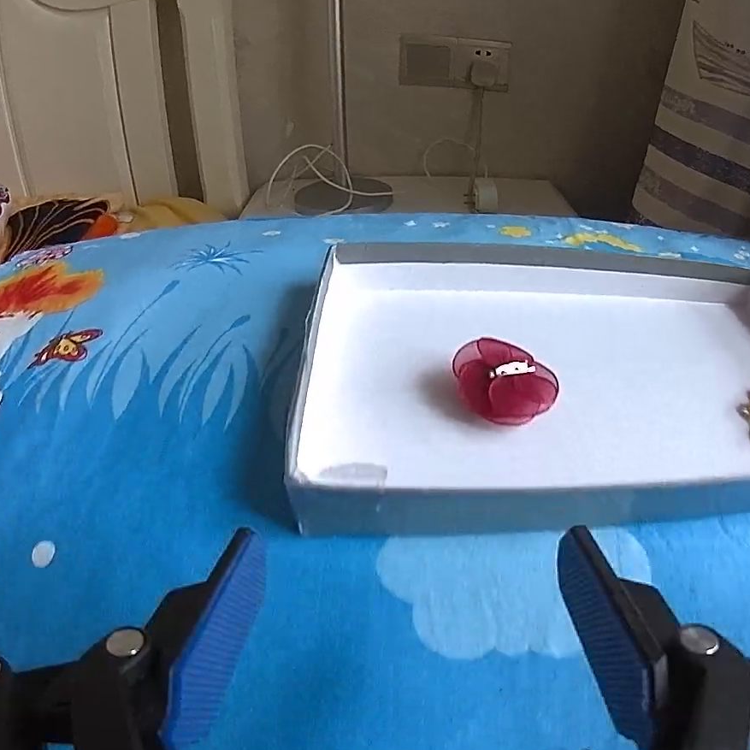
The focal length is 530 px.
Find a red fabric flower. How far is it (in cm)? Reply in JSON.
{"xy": [502, 385], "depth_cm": 22.0}
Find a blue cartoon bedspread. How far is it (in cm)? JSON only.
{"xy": [74, 462], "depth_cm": 21.0}
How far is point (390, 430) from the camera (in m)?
0.227
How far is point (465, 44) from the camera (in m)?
0.685
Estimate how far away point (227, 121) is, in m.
0.692
